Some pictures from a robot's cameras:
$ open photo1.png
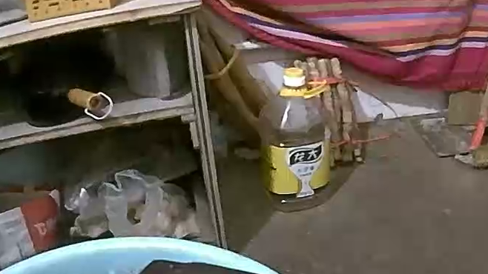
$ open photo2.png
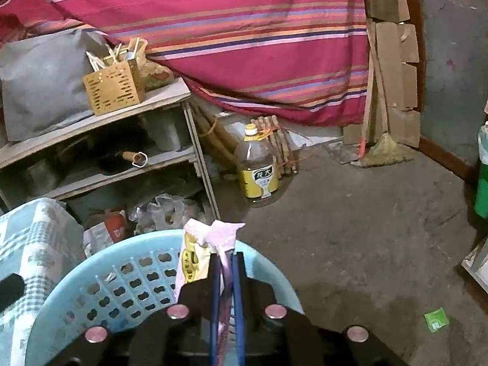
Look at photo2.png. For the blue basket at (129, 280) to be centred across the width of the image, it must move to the right.
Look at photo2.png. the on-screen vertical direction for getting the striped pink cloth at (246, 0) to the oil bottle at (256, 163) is down
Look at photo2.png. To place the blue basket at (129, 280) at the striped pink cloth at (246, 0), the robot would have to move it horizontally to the right in the image.
